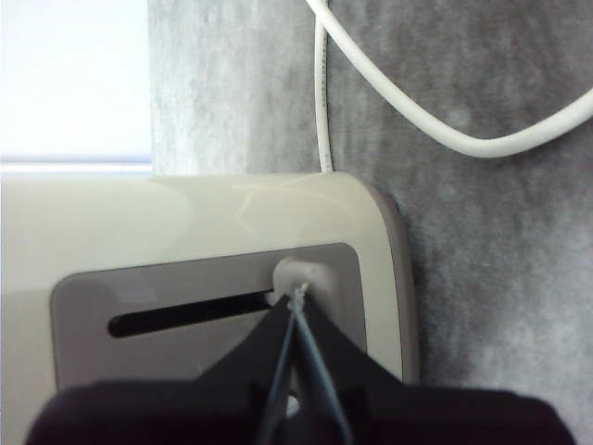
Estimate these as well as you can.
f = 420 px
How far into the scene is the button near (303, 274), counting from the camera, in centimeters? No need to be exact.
about 17 cm
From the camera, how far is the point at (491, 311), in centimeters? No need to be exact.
about 17 cm
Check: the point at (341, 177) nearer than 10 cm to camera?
no
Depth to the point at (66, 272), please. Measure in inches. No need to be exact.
about 5 in
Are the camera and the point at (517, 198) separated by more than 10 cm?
yes
